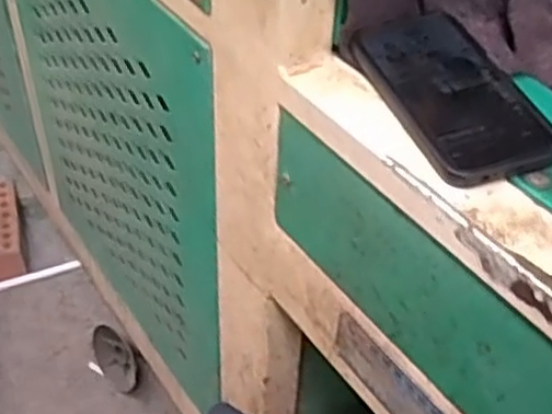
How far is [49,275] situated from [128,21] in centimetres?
94.7

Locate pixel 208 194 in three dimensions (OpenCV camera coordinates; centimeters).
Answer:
(-7.1, -1.2, 78.5)

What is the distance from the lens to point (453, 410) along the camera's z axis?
1.806ft

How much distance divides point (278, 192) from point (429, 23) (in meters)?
0.176

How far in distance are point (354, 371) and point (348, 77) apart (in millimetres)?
248

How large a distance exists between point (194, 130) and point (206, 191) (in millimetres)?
69

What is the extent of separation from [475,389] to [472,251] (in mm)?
110

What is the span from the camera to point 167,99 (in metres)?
0.773

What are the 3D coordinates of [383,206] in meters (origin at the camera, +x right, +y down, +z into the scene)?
(0.072, 0.000, 0.527)

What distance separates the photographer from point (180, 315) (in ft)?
3.356

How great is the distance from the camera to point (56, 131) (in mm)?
1214

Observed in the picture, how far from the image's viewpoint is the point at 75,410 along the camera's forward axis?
4.476 ft

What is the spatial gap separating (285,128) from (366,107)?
0.264 feet

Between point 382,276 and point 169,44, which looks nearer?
point 382,276

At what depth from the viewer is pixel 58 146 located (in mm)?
1231

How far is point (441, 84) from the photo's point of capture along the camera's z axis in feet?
1.750

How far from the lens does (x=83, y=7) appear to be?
2.909ft

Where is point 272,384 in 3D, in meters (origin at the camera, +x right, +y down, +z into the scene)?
(-0.006, 0.199, 0.848)

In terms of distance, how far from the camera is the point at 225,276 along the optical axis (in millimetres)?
823
